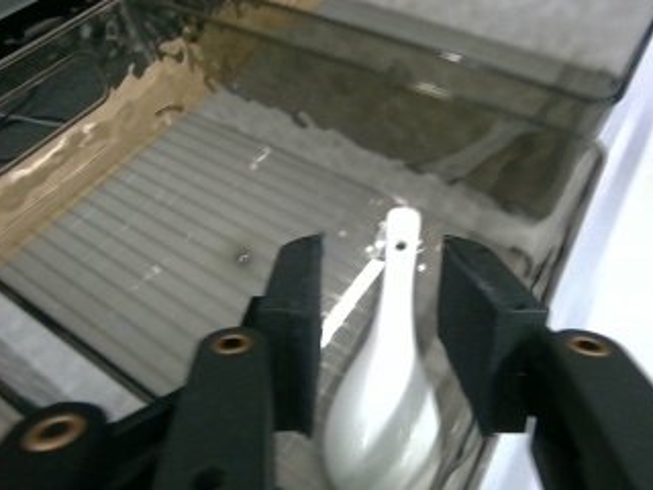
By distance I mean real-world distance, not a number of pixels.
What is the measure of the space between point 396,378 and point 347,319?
4.7cm

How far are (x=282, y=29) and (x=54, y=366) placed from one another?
202 mm

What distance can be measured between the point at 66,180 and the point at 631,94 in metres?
0.361

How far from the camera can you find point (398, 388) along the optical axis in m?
0.167

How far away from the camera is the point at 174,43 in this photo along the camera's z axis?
0.274 metres

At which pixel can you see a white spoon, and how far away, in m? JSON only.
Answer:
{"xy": [384, 380], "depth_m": 0.170}

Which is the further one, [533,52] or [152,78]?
[533,52]

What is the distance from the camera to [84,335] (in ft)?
0.721

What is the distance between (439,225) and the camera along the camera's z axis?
0.766 feet

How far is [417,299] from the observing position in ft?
0.681

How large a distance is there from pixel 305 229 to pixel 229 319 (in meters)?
0.062

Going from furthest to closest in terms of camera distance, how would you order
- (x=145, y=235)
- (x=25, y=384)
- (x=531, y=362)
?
(x=145, y=235) > (x=25, y=384) > (x=531, y=362)

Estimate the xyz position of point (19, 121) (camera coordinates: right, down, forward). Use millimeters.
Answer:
(-162, -65, 237)

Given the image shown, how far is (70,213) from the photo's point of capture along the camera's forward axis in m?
0.266

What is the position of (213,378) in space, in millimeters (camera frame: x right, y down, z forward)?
(-16, 19, 62)

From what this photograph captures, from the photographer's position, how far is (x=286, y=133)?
26.8 centimetres

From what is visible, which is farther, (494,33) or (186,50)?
(494,33)

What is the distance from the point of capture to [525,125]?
18.8 centimetres
